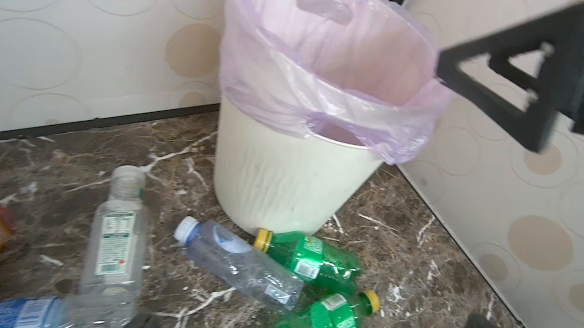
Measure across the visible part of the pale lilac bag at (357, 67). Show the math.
True span: about 24.0 cm
Edges: (225, 28), (452, 95)
Apparent span = sqrt((452 - 225)^2 + (95 - 28)^2) = 237 px
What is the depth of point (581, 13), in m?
0.131
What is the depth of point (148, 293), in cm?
38.2
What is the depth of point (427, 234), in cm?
61.7
